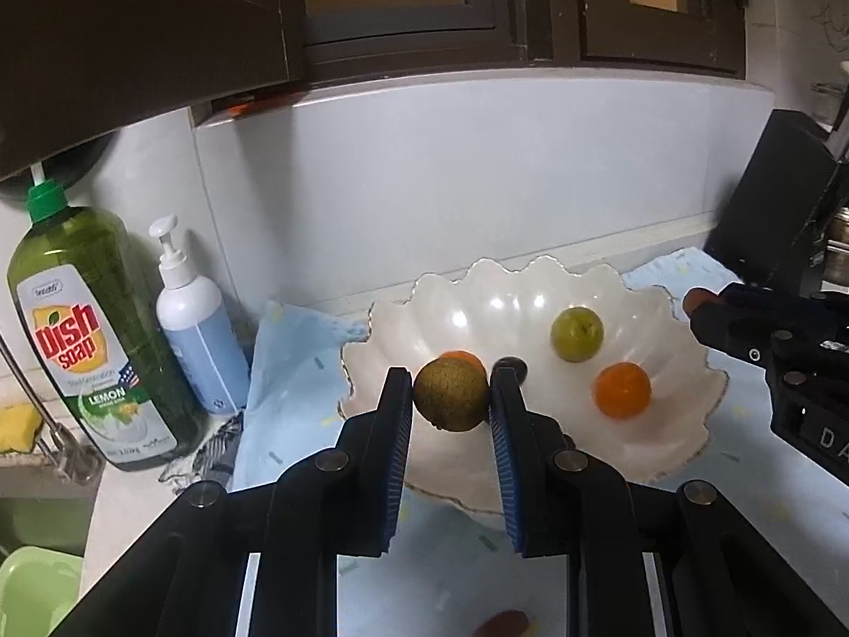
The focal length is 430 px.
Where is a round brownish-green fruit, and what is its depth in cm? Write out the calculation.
Pixel: (449, 387)
Edge pixels: (450, 357), (450, 431)
Size in the image = 431 − 357 = 74 px
Actual size ≈ 2.2 cm
Distance = focal length × actual size / size in the image = 430 × 2.2 / 74 = 12.8 cm
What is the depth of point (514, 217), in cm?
43.2
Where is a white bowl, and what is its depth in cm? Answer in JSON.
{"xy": [491, 314], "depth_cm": 41.1}
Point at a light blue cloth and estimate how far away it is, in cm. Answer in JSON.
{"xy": [410, 607], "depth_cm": 19.1}
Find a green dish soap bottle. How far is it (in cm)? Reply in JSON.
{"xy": [100, 352], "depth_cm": 22.8}
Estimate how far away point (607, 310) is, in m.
0.380
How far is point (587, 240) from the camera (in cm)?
47.8
